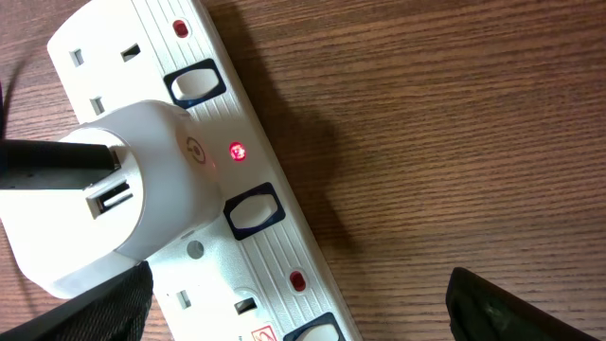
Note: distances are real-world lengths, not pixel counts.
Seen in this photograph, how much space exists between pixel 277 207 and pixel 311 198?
0.02m

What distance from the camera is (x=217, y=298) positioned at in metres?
0.12

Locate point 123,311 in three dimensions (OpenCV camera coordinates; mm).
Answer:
(-47, 37, 80)

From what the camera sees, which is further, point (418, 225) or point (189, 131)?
point (418, 225)

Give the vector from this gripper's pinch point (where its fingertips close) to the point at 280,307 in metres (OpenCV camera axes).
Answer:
(-0.007, 0.016, 0.019)

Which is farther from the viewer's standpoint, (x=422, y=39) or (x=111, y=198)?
(x=422, y=39)

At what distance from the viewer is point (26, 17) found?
15.8cm

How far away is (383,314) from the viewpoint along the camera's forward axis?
129mm

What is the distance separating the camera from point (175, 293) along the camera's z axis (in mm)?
120

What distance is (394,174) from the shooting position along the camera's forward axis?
0.12 meters

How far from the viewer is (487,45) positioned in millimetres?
117

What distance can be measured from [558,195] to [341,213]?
3.22 inches

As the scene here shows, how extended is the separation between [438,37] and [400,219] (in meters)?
0.07

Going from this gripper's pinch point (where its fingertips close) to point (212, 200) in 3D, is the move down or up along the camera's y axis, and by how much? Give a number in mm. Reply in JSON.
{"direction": "up", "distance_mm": 25}

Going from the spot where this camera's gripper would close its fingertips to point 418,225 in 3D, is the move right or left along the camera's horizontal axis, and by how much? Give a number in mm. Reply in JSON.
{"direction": "right", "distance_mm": 48}

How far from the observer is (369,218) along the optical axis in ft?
0.42

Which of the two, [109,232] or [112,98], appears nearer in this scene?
[109,232]

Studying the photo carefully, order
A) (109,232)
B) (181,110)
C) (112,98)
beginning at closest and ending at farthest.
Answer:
(109,232)
(181,110)
(112,98)

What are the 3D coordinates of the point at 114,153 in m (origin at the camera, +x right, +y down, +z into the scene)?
(-0.050, -0.004, 0.082)

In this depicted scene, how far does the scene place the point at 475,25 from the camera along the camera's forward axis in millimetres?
117

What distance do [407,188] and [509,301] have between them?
5.9cm

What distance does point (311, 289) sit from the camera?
11.5 cm

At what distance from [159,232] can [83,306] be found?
0.02 meters

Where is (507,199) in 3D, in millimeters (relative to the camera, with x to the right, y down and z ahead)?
(80, 11, 118)

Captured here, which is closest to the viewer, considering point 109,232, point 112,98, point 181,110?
point 109,232

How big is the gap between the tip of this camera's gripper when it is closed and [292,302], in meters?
0.02

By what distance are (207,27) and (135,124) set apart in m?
0.06
